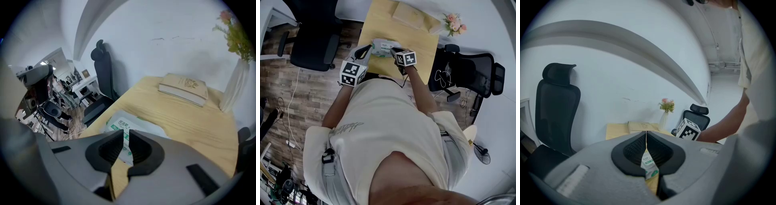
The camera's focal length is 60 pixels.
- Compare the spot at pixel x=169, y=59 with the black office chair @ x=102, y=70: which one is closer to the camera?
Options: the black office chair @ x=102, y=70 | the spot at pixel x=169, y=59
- the spot at pixel x=169, y=59
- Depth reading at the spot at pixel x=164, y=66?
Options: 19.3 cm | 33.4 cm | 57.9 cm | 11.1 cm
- 33.4 cm
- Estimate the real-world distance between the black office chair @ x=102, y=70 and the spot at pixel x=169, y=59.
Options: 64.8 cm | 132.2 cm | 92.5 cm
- 64.8 cm
